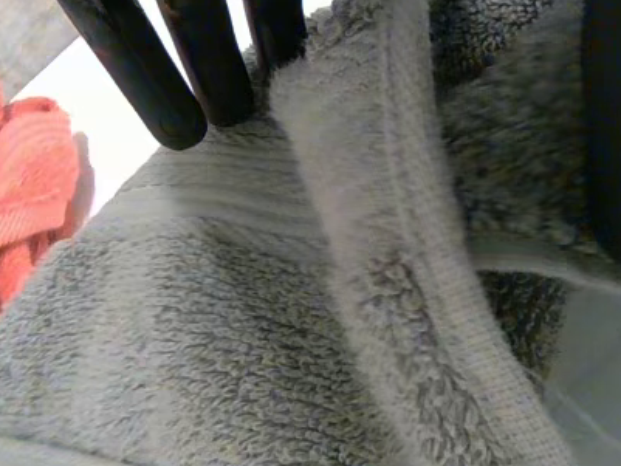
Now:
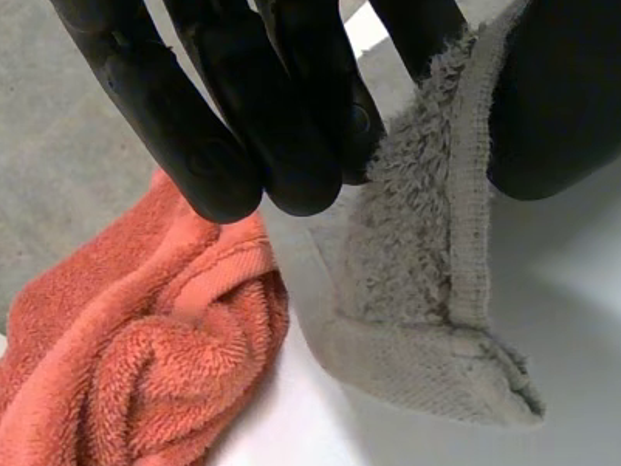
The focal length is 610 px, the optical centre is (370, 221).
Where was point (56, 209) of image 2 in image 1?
out of view
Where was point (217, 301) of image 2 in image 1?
out of view
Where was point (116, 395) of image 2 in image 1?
out of view
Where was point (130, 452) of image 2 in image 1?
out of view
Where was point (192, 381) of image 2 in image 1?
out of view
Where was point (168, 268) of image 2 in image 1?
out of view
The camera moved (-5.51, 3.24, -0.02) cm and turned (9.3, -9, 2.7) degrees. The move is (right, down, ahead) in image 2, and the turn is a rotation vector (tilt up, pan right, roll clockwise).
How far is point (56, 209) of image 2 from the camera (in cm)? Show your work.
Match in image 1: out of view, so can't triangulate
Estimated depth ≈ 54.3 cm
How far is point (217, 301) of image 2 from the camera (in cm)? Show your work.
Match in image 1: out of view, so can't triangulate
Estimated depth ≈ 26.1 cm
